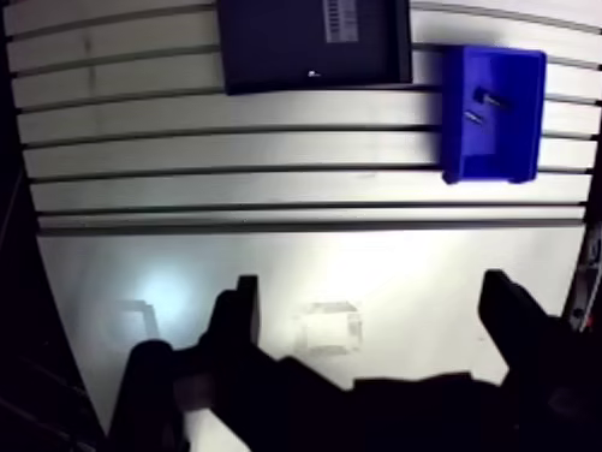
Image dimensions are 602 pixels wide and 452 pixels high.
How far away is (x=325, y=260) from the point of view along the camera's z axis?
60.2cm

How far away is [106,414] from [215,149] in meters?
0.528

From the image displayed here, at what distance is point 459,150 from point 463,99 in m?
0.059

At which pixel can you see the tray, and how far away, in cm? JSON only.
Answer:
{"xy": [263, 49], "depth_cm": 49.5}

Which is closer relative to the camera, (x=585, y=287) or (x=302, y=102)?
(x=302, y=102)

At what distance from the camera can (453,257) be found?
0.604 metres

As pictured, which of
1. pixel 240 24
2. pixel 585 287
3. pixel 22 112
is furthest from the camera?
pixel 585 287

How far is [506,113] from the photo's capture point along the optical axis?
1.726 feet

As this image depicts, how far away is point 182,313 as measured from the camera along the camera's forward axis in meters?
0.635

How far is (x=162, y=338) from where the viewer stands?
0.654 m

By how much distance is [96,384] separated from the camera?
695mm

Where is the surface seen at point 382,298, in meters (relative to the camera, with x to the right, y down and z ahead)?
(0.113, 0.100, 0.628)

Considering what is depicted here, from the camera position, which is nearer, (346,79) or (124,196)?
(346,79)

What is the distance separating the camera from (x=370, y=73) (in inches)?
19.96

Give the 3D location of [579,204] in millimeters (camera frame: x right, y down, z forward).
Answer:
(408, -32, 586)

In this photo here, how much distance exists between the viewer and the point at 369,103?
0.530 m

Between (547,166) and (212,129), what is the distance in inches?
17.54

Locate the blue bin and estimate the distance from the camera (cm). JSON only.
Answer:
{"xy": [492, 156], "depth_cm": 54.9}

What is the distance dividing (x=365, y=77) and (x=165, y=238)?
323 millimetres
